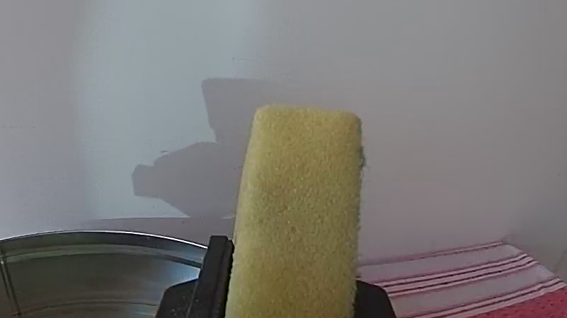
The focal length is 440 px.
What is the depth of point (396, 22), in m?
0.448
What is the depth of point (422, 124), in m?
0.489
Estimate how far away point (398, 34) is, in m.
0.453
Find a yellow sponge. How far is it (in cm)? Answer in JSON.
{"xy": [291, 290], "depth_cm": 8.4}
